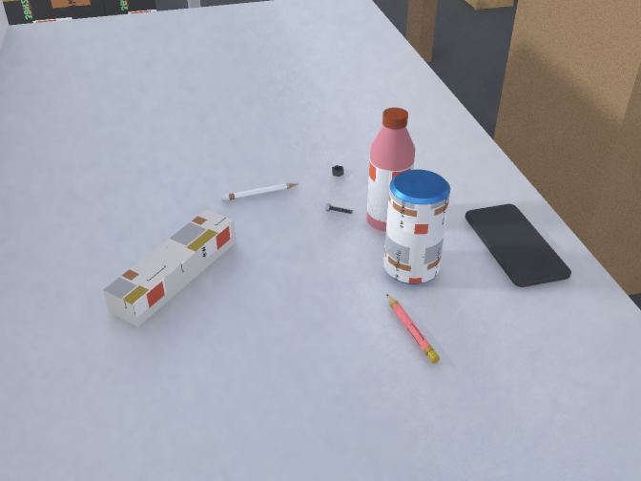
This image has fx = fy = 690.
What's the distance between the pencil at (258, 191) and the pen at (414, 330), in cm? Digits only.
32.8
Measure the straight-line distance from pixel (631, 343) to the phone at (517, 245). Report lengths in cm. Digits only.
17.7
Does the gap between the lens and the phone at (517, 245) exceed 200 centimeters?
nope
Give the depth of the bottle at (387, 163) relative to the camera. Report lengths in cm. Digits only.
83.8
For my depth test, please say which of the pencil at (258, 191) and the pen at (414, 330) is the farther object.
pencil
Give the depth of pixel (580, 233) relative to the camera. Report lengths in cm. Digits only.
188.3
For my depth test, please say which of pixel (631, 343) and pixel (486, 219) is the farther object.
pixel (486, 219)
